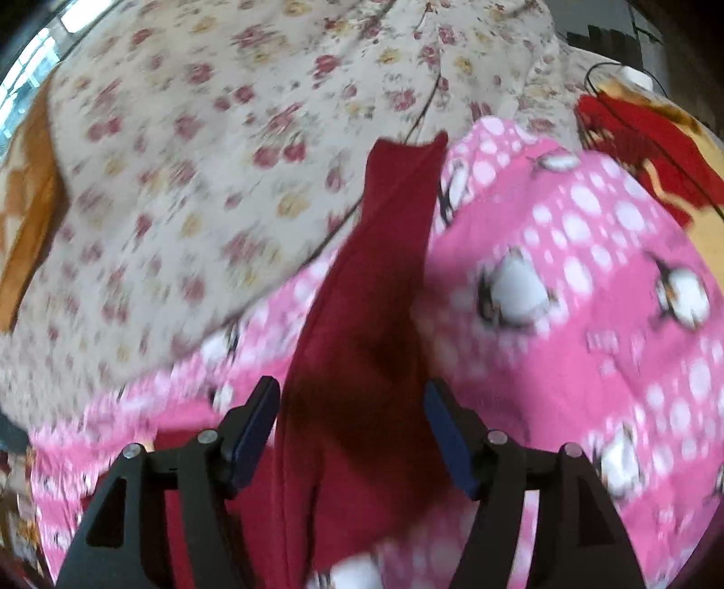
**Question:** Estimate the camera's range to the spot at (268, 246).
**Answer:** Maybe 8.7 in.

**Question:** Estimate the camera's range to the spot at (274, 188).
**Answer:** Maybe 8.5 in.

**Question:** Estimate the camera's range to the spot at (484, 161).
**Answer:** Maybe 7.3 in.

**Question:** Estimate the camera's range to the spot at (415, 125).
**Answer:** Maybe 7.7 in.

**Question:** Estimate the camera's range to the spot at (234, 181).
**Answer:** Maybe 8.5 in.

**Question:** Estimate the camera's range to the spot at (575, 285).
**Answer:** Maybe 4.9 in.

